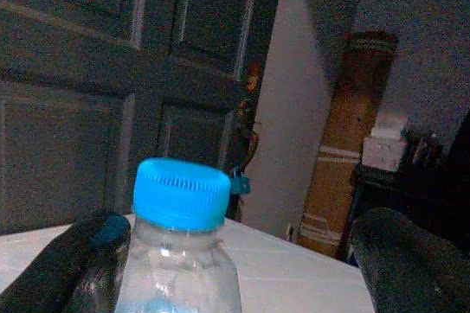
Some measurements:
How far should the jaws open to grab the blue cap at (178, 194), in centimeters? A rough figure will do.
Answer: 3 cm
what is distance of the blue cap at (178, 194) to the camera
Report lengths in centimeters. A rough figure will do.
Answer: 10 cm
